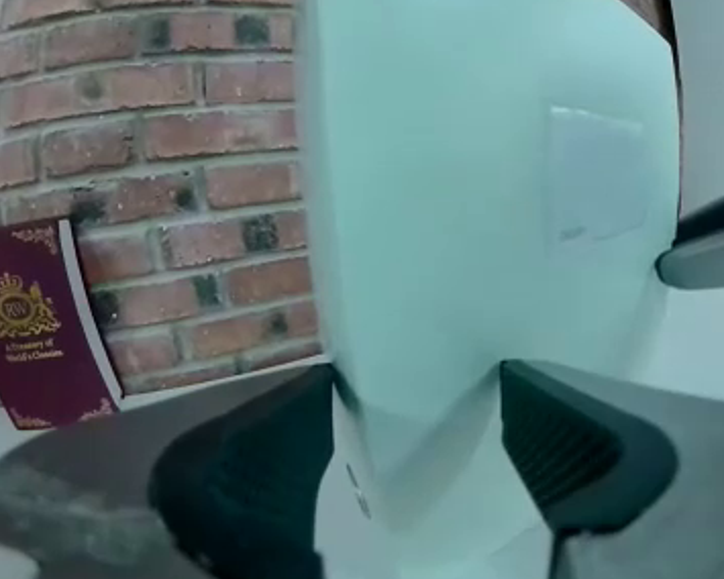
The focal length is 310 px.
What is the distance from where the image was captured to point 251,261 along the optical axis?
0.357m

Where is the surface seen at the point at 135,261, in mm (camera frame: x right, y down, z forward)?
(-248, -18, 310)

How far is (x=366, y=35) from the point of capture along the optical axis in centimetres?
5.4

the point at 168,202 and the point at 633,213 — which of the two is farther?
the point at 168,202

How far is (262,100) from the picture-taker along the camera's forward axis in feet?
0.962

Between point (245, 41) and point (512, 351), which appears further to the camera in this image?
point (245, 41)

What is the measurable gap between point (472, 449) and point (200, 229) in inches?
12.91

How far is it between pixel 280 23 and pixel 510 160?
34.7cm

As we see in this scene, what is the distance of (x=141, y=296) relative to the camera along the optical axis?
0.325 m

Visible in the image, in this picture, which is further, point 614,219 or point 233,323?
point 233,323

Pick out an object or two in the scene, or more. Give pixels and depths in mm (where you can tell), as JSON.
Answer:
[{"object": "slab", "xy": [463, 190], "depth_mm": 74}, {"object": "maroon book", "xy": [29, 321]}]

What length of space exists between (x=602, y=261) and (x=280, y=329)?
0.360 metres

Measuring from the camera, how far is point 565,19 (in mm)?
64

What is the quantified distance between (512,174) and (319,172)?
0.181 ft

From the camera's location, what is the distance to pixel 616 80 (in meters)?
0.078

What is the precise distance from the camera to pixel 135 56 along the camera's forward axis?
22.9 centimetres

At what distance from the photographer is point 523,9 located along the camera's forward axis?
0.196 feet

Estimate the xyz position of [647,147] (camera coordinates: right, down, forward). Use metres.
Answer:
(0.129, -0.057, 0.094)
